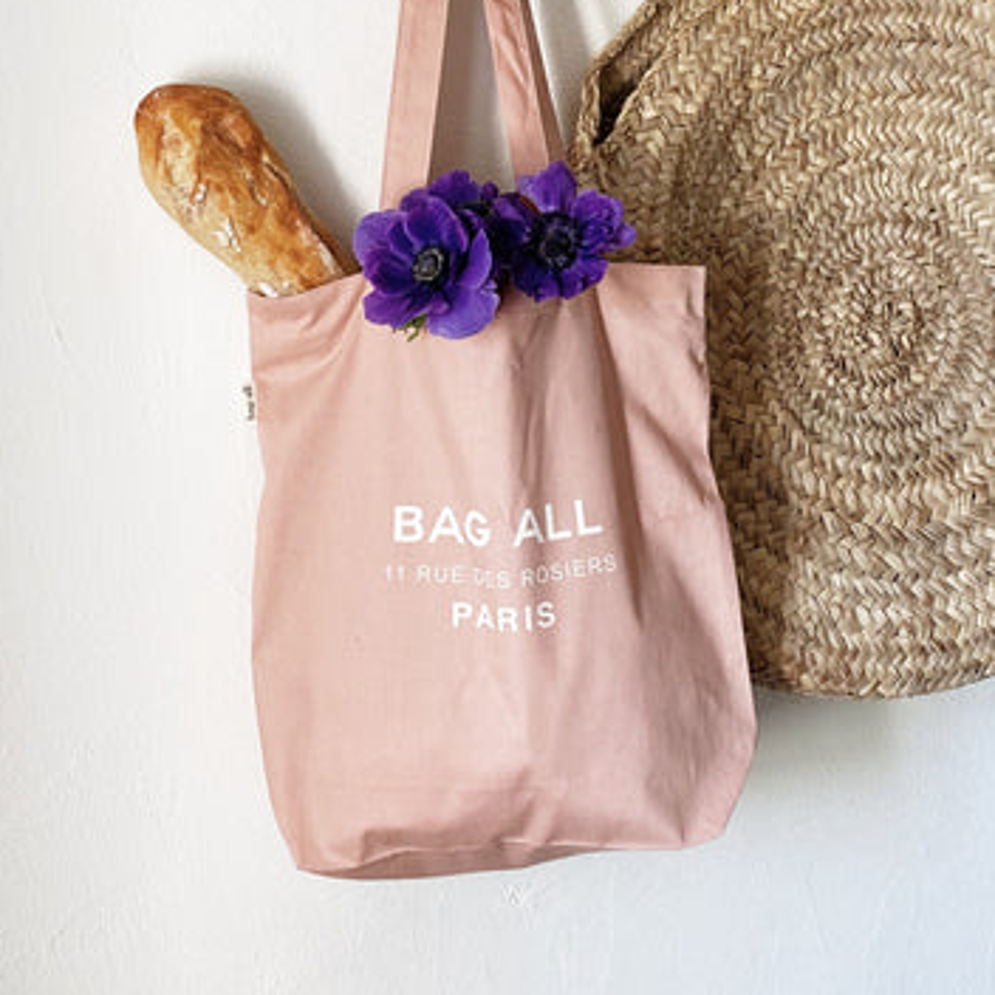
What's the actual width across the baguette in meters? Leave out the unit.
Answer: 0.07
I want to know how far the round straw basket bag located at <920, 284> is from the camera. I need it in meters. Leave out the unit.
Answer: 1.63
